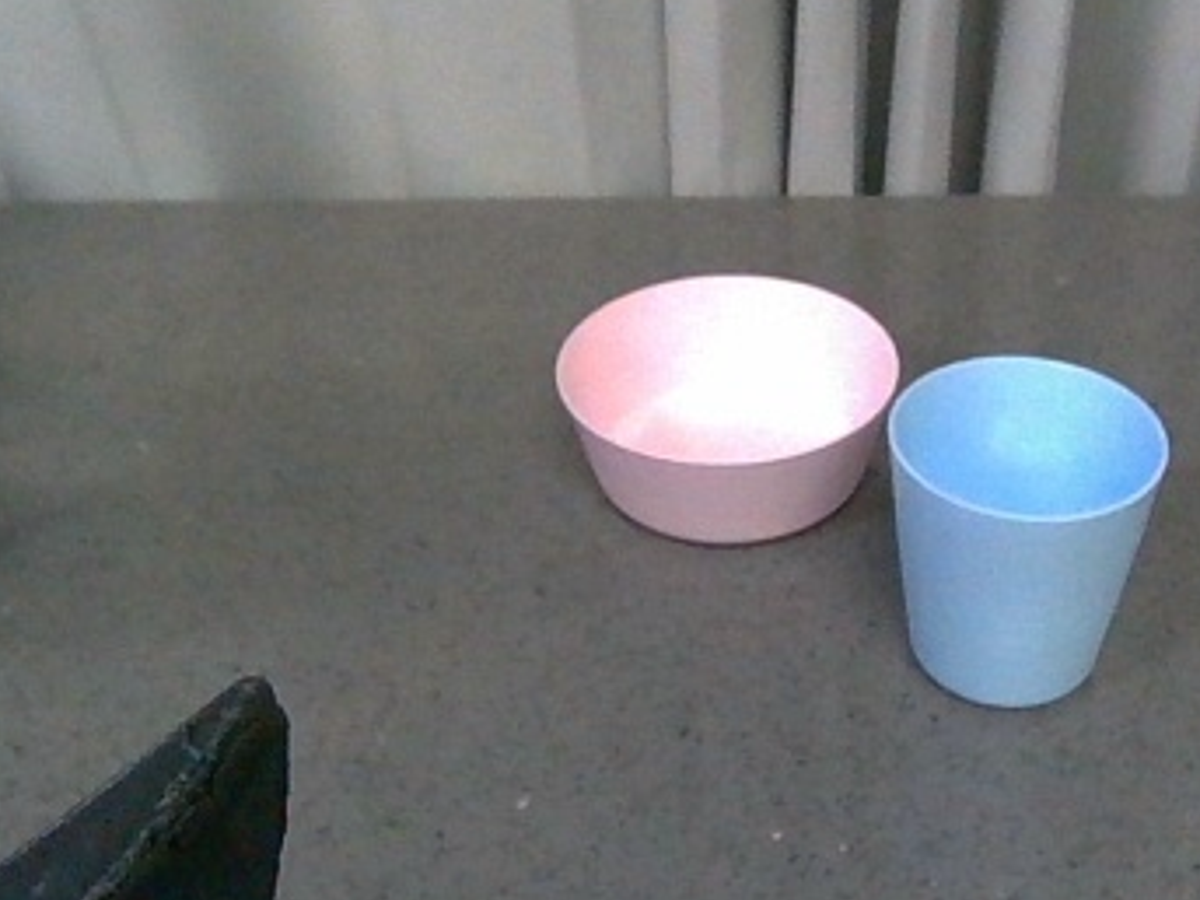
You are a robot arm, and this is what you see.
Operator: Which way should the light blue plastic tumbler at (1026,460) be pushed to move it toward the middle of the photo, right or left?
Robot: Left.
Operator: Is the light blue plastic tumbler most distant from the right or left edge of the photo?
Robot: Left.
